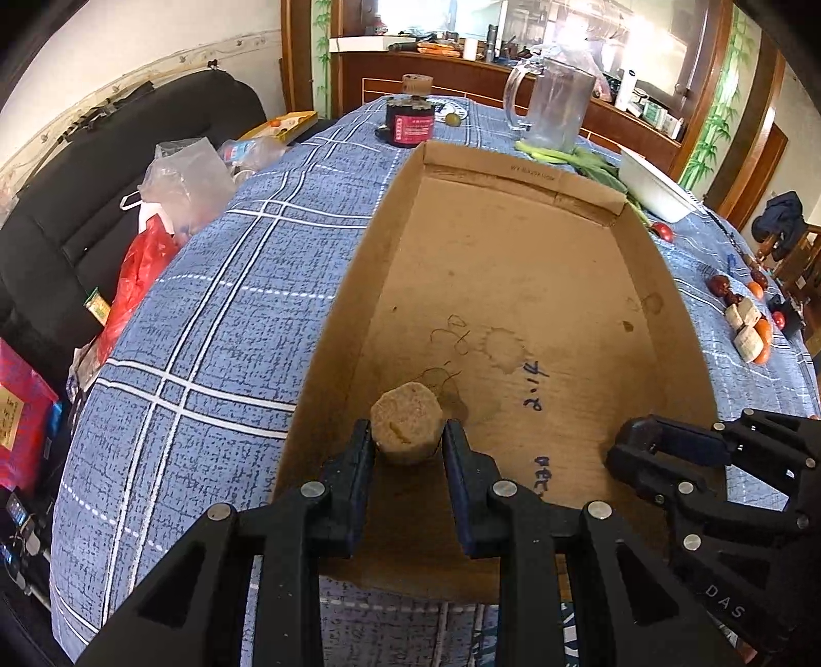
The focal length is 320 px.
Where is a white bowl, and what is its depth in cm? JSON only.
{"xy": [656, 189], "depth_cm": 26.6}
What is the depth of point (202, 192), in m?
0.471
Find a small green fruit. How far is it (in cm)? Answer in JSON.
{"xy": [452, 118], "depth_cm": 37.0}
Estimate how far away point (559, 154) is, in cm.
32.7
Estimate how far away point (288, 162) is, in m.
0.259
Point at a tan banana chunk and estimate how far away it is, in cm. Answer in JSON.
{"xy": [405, 423], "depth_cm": 10.5}
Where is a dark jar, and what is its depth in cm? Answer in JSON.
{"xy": [410, 120], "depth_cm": 28.4}
